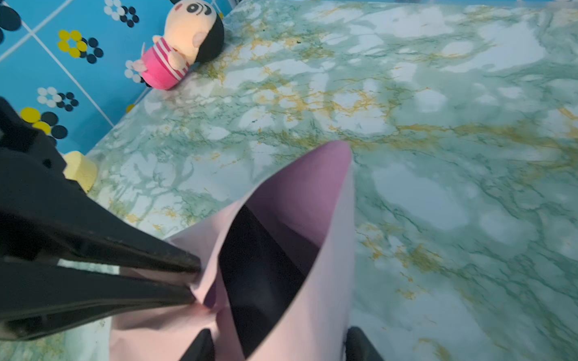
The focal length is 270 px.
Say whether pixel (86,61) sits closer to the lens than pixel (429,29) does.
[A] Yes [B] No
B
Say whether pixel (78,125) sits closer to the lens than pixel (309,24) does.
[A] Yes [B] No
B
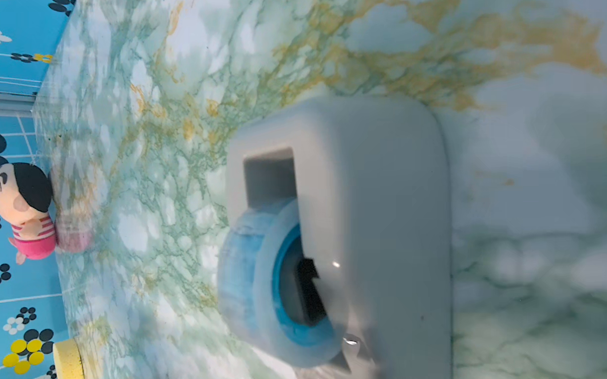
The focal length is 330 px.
Say whether pixel (134,38) sits closer to the lens than the tape dispenser located at (375,189) does.
[A] No [B] Yes
A
Say whether pixel (77,267) sits closer to the lens than pixel (212,34) does.
[A] Yes [B] No
B
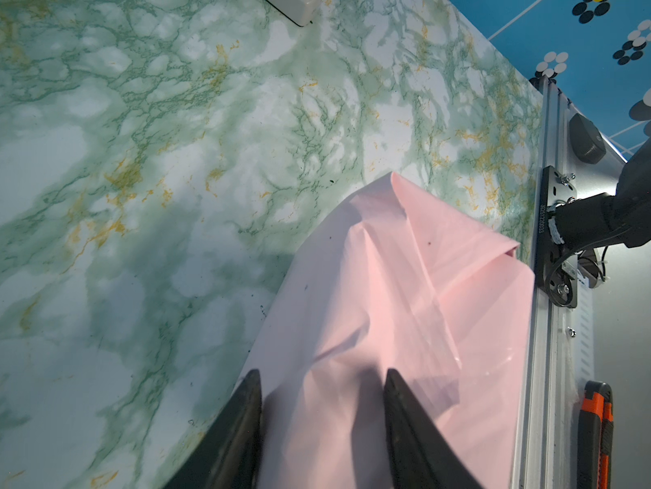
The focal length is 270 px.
Say whether the wrapping paper located at (420,275) sits closer to the lens than pixel (558,63) does.
[A] Yes [B] No
A
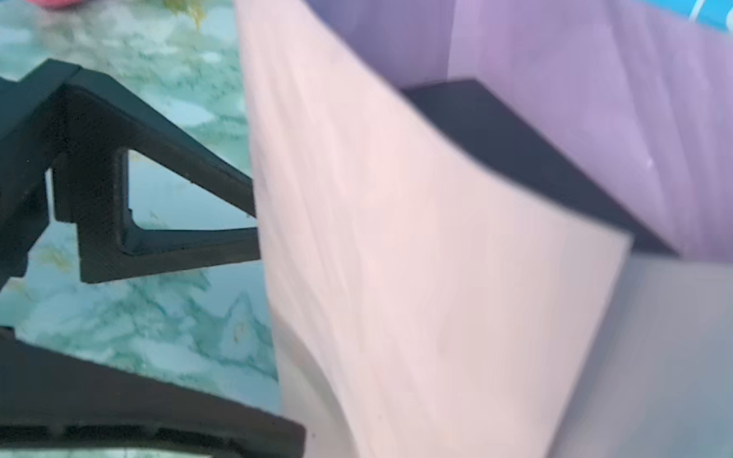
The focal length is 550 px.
Say whether pixel (454,189) sits closer to the lens than pixel (152,303) does.
[A] Yes [B] No
A
